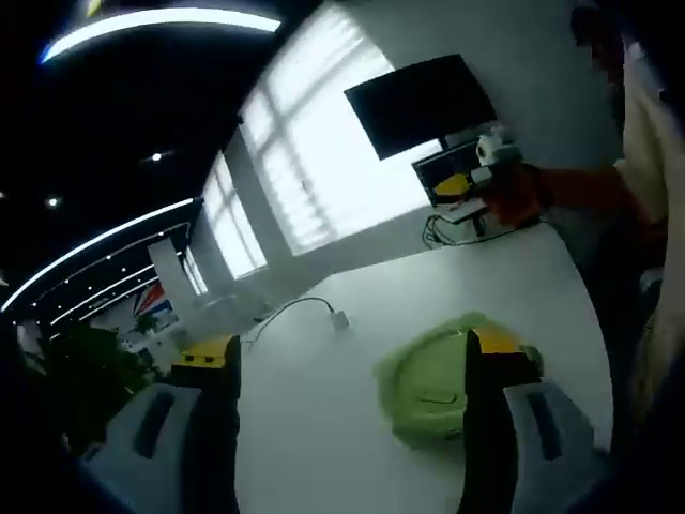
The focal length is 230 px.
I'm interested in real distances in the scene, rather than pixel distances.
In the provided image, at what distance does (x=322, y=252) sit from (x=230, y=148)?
190.2 centimetres

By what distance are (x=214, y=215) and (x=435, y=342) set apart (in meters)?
4.184

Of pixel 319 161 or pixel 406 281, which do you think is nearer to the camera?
pixel 406 281

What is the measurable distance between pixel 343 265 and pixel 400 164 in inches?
39.00

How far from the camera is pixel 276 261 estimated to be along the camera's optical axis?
8.515 feet

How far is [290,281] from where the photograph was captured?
8.373ft

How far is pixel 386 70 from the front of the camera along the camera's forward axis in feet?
3.711

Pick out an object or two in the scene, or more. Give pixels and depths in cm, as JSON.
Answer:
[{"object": "white tabletop", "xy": [321, 428], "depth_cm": 26.1}, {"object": "dark monitor", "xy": [423, 102], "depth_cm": 80.0}, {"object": "plug", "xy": [337, 318], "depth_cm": 60.0}]

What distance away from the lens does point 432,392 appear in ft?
0.612

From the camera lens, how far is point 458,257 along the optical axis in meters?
0.695

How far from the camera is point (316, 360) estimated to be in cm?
48.2

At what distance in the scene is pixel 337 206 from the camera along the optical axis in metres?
1.782

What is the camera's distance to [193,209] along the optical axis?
3913 millimetres

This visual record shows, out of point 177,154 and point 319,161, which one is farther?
point 177,154

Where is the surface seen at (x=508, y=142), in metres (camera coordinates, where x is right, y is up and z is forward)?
(0.277, 0.181, 0.293)

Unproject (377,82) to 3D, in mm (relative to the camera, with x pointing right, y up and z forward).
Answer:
(119, 716, 798)

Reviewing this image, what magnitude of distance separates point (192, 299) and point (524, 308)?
5.398 m

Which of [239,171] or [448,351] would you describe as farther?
[239,171]
